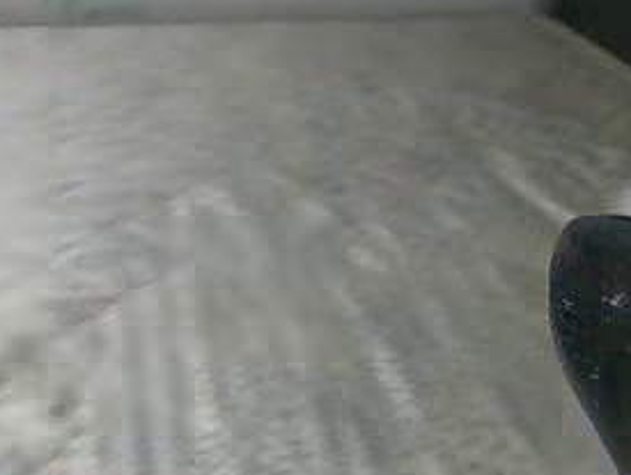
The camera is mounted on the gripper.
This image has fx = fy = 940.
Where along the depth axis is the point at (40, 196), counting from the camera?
982 millimetres

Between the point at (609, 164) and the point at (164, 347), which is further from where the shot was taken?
the point at (609, 164)

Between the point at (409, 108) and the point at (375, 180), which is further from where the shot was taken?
the point at (409, 108)

